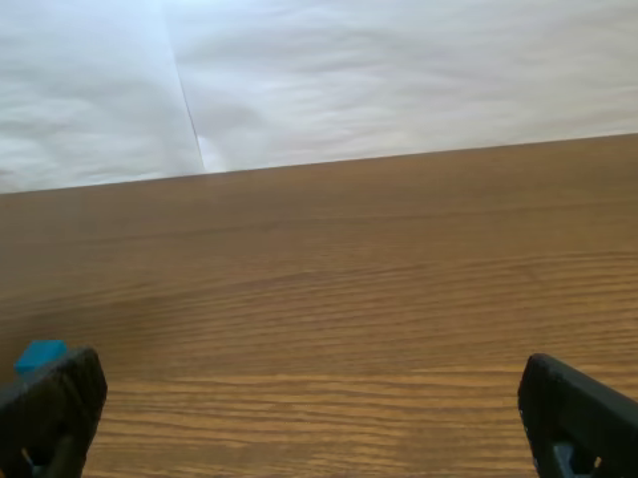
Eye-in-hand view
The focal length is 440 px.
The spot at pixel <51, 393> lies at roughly 0.079 meters from the camera.
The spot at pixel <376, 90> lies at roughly 0.577 meters from the camera.
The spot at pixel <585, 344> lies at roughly 0.311 meters from the camera.
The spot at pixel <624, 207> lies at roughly 0.449 meters from the camera.
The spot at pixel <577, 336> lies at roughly 0.319 meters from the camera.
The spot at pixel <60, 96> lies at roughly 0.606 meters from the camera.
